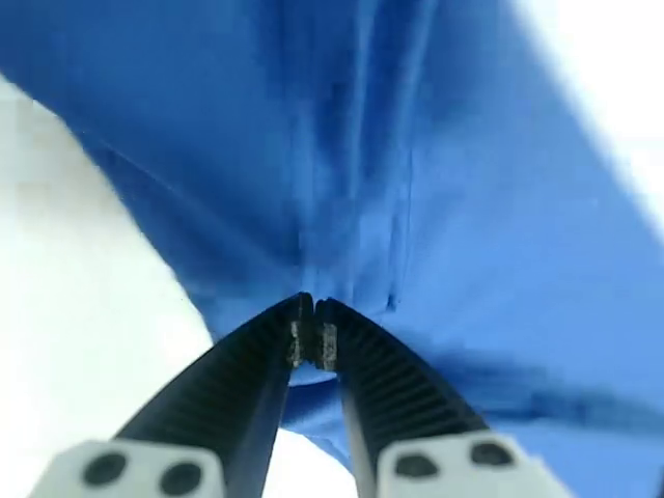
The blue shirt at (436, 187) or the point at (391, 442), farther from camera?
the blue shirt at (436, 187)

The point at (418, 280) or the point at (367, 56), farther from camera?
the point at (418, 280)

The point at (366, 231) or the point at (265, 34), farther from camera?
the point at (366, 231)

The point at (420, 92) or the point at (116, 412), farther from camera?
the point at (116, 412)

